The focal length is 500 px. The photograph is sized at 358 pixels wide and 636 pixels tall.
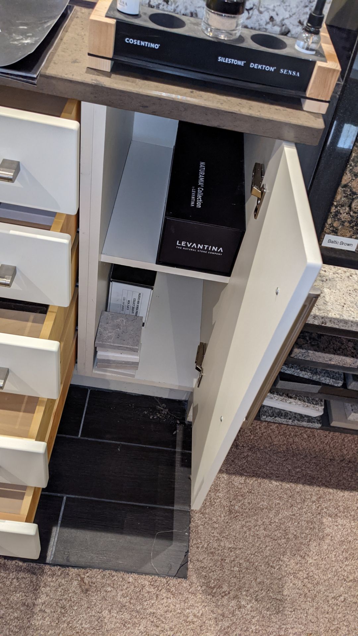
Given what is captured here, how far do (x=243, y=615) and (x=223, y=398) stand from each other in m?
0.50

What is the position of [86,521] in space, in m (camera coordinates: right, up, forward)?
(-0.20, -0.44, 1.08)

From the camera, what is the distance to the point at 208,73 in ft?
2.34

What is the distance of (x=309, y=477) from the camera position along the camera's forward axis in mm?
1239

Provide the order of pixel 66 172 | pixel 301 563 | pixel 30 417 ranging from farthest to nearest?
pixel 301 563 → pixel 30 417 → pixel 66 172

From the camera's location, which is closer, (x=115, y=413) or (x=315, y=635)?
(x=315, y=635)

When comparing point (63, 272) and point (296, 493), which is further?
point (296, 493)

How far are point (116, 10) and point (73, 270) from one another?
43 centimetres

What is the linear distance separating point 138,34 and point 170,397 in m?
0.87

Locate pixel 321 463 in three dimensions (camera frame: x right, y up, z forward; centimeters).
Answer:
(36, -37, 127)

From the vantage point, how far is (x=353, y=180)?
86 centimetres

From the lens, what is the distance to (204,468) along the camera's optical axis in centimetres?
92

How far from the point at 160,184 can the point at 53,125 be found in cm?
54

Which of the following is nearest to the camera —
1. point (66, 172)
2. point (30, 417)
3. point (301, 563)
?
point (66, 172)

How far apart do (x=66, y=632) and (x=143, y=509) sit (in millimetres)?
275

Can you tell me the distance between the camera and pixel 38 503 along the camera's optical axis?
1.06 metres

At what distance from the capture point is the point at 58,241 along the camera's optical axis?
742 millimetres

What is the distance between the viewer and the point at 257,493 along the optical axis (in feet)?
3.89

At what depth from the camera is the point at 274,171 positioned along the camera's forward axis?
757 millimetres

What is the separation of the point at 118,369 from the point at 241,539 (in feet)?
1.54

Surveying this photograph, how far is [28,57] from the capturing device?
708mm

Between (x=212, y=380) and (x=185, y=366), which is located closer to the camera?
(x=212, y=380)

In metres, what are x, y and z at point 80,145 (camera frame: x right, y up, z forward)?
(-0.15, 0.27, 0.78)
